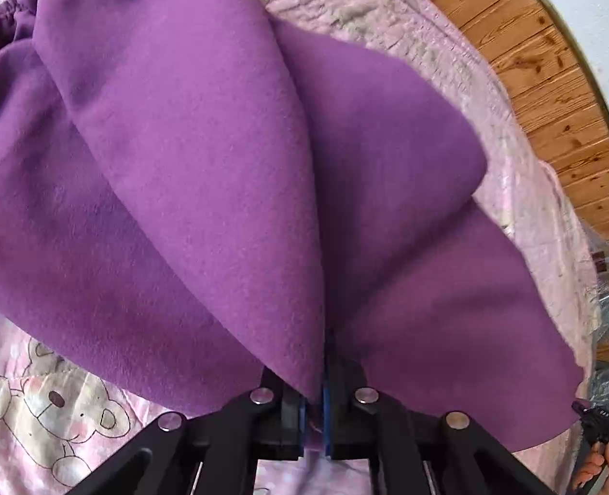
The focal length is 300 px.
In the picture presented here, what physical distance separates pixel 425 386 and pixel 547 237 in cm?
45.2

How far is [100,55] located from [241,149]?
114 mm

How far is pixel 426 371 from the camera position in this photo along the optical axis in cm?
15.0

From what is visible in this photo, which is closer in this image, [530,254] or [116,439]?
[116,439]

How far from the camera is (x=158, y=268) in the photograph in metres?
0.113

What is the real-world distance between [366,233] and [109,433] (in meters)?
0.160

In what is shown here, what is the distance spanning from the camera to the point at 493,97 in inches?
16.16

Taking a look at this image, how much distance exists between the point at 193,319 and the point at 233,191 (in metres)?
0.054

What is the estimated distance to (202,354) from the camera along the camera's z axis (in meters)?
0.111

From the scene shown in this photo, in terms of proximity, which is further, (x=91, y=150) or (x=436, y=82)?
(x=436, y=82)

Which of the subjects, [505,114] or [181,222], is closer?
[181,222]

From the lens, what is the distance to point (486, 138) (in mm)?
342

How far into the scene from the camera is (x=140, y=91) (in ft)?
0.353

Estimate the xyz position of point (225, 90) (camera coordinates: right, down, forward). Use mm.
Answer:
(-33, -66, 108)

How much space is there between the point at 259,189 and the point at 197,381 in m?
0.080

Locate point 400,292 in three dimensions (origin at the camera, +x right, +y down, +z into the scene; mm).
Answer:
(54, 25, 159)

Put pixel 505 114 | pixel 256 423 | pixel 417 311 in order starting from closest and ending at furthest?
pixel 256 423 < pixel 417 311 < pixel 505 114

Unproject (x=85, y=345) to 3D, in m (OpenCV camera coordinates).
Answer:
(-0.092, 0.040, 0.093)

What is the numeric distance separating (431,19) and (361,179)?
44.1 centimetres

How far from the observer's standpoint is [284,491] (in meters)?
0.120

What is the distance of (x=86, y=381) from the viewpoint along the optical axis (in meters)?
0.095

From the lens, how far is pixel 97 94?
0.107m

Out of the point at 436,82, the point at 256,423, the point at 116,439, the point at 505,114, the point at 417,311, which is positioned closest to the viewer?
the point at 256,423
